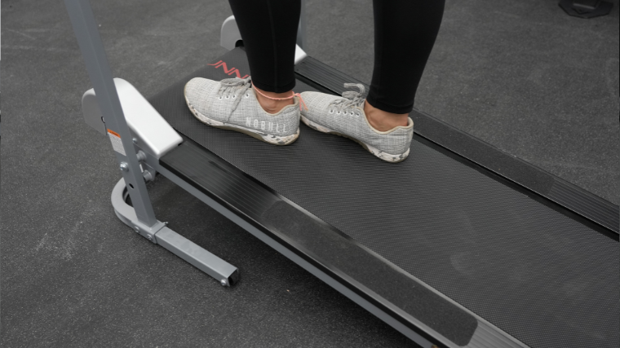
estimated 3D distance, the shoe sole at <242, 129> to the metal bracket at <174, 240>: 0.3 metres
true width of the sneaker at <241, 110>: 0.1 metres
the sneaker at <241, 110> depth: 1.4 metres
